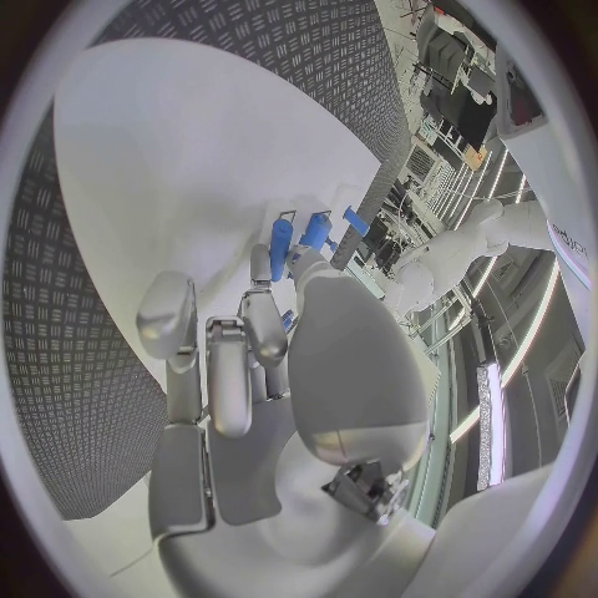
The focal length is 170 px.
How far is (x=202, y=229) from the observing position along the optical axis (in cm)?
8.3

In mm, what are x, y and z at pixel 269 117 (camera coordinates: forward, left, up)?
(70, 13, 79)

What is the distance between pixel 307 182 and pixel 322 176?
0.076ft

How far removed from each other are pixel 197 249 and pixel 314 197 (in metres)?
0.118

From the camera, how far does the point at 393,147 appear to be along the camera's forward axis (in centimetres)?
26.0

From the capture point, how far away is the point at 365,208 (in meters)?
0.374

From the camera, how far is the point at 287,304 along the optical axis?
1.040ft

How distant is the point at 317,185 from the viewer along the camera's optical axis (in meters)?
0.145

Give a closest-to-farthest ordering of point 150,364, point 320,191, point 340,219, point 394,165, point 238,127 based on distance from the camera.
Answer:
point 238,127 → point 150,364 → point 320,191 → point 340,219 → point 394,165

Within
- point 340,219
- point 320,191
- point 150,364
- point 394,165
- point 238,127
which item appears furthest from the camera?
point 394,165

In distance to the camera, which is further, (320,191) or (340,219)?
(340,219)

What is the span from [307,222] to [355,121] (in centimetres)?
10.5

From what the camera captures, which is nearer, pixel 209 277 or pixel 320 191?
pixel 209 277

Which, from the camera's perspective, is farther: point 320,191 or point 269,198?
point 320,191

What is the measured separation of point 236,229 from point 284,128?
61 millimetres

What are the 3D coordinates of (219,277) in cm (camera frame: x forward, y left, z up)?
(11.7, 5.5, 1.3)

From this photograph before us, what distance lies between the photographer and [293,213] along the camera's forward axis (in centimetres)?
12.3

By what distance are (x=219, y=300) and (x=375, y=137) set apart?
261 millimetres

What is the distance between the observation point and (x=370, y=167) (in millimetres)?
230

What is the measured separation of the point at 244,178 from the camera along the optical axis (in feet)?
0.278

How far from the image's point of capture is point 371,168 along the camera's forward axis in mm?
238

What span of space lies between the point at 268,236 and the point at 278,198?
0.98 inches

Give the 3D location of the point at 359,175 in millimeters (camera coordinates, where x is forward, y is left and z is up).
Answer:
(209, -96, 145)
